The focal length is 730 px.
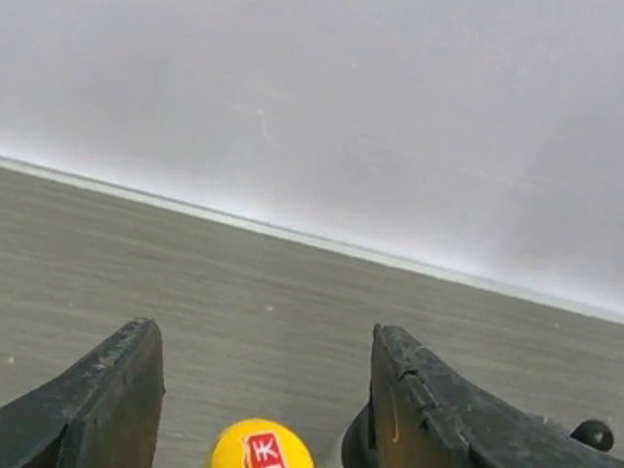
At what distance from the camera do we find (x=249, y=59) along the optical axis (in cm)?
48.6

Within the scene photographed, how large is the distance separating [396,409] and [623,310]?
595mm

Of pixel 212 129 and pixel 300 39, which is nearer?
pixel 300 39

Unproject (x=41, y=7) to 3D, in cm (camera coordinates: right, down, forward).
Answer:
(-17.2, -14.4, 46.0)

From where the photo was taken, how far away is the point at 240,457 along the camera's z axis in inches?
8.21

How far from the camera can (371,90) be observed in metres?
0.50

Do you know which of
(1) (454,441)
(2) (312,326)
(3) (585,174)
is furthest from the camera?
(3) (585,174)

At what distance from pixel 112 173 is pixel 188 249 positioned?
9.0 centimetres

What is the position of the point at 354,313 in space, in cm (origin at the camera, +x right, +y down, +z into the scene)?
(3.0, 5.8, 52.9)

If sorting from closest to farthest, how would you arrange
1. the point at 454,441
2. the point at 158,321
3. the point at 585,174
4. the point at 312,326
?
the point at 454,441, the point at 158,321, the point at 312,326, the point at 585,174

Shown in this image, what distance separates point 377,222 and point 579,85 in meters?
0.18

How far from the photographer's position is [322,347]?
0.50 metres

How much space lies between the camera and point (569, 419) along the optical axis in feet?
1.73

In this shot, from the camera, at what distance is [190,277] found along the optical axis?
0.50 metres

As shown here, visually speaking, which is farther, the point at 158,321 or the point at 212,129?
the point at 212,129

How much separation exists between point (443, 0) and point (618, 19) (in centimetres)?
11.0

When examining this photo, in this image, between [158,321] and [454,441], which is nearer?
[454,441]

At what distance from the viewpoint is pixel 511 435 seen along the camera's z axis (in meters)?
0.09

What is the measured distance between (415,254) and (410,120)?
0.13 meters

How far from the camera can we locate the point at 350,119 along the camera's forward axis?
0.52 meters

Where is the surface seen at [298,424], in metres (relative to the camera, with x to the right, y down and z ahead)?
(-0.009, 0.118, 0.450)

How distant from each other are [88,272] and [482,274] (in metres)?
0.33

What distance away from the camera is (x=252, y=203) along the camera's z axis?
57.1 cm
